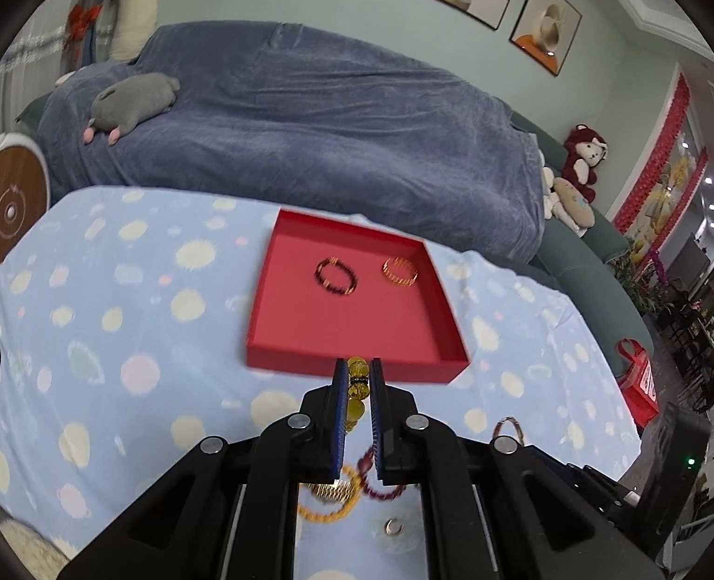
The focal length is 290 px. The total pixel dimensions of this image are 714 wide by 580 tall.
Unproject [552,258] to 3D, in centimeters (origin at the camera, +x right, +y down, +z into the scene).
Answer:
(93.5, -15.4, 112.9)

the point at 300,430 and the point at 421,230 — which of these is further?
the point at 421,230

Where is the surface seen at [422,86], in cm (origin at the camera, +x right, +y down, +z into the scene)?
(33.9, -105.2, 117.8)

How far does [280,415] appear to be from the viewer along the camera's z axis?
0.820 feet

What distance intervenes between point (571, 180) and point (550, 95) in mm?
689

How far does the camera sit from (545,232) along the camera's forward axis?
1.235 metres

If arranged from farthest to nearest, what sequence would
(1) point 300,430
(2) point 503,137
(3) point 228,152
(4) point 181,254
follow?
(2) point 503,137 → (3) point 228,152 → (4) point 181,254 → (1) point 300,430

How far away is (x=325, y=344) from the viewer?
32.8 centimetres

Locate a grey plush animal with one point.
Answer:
(135, 104)

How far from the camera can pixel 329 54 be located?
101.9 centimetres

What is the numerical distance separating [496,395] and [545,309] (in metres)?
0.335

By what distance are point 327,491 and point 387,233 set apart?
37.6 cm

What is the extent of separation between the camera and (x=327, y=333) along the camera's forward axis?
339mm

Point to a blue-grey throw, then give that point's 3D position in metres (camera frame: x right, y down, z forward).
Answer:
[358, 129], at (0.005, -0.685, 1.088)

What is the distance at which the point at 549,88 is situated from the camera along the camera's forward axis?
53.48 inches

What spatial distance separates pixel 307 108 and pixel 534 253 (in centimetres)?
124.3

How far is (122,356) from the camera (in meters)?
0.222

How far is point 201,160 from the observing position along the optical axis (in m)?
0.751
